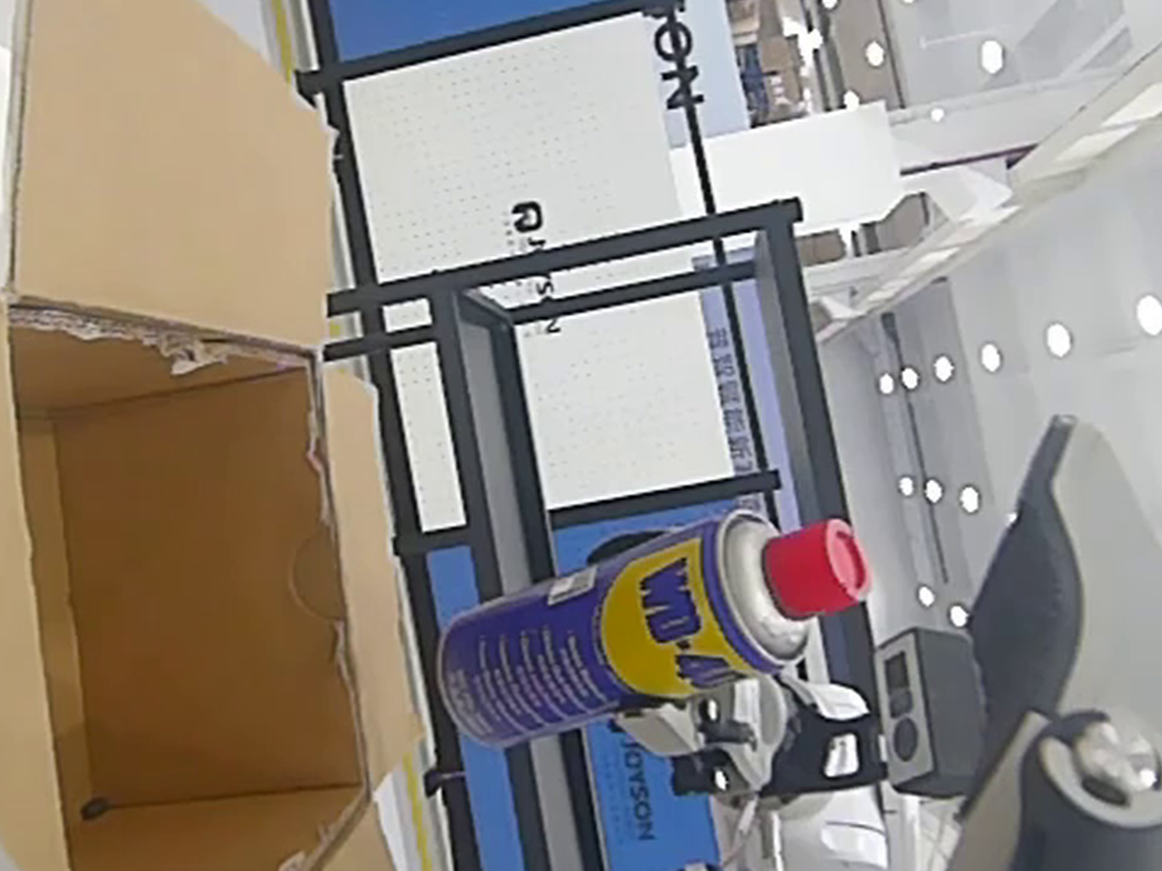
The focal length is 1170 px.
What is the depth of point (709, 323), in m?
3.315
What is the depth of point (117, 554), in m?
0.622
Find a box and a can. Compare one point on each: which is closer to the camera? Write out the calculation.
Box: pixel (90, 501), depth ~ 62.7 cm
Can: pixel (673, 617), depth ~ 45.1 cm
Comparison: 45.1 < 62.7
Answer: can
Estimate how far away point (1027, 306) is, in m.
6.052
